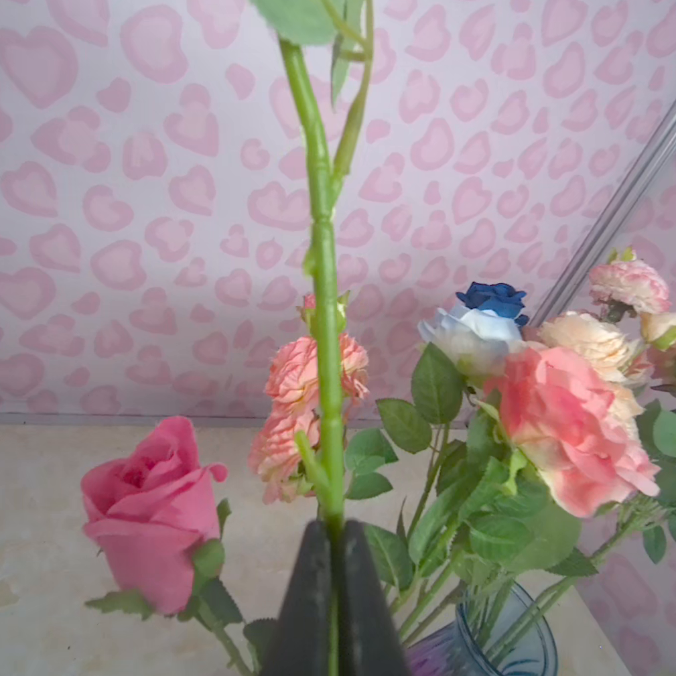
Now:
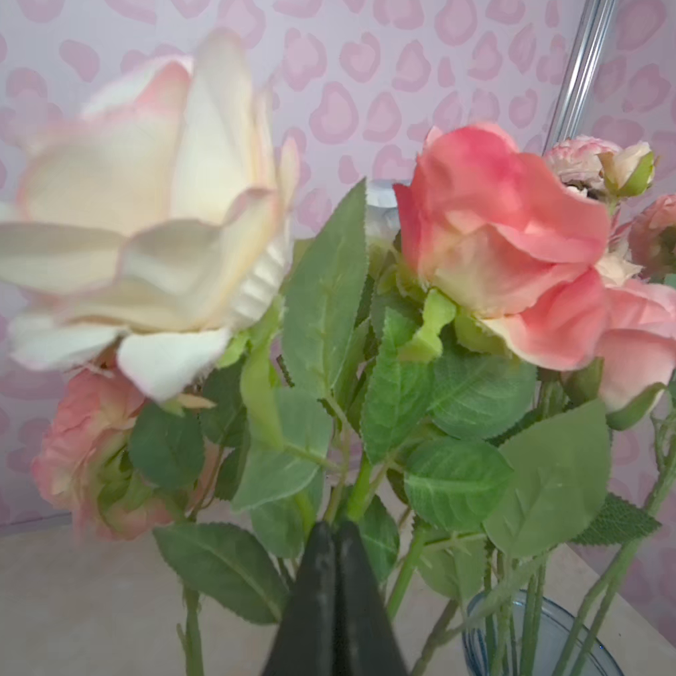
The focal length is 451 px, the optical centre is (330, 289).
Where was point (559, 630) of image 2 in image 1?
[520, 605]
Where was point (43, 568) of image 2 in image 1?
hidden
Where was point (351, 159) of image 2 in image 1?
[438, 184]
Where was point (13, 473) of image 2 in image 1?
[129, 381]
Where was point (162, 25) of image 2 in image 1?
[310, 58]
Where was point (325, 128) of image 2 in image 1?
[422, 157]
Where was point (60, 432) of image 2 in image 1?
[273, 451]
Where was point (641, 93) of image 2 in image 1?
out of view
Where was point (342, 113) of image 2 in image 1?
[440, 146]
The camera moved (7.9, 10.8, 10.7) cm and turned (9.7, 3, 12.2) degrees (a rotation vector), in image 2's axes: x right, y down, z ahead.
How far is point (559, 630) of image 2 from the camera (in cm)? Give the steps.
Match in image 1: (520, 605)
Lens distortion: small, but non-square pixels can throw off triangulation
Estimated depth ≈ 30.2 cm
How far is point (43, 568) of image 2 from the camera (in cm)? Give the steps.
Match in image 1: hidden, so can't triangulate
Estimated depth ≈ 49.9 cm
